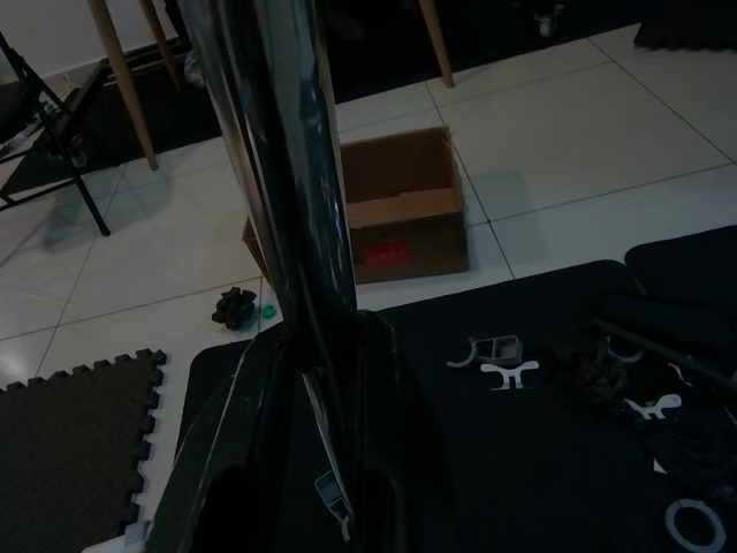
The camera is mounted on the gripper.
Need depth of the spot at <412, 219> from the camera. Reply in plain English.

The camera is 88.7 cm from the spot at <412, 219>.

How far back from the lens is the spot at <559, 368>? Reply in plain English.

The camera is 81.0 cm from the spot at <559, 368>.

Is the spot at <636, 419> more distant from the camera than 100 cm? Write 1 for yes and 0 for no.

0

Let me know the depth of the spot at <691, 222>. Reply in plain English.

Roughly 95.0 cm from the viewpoint.

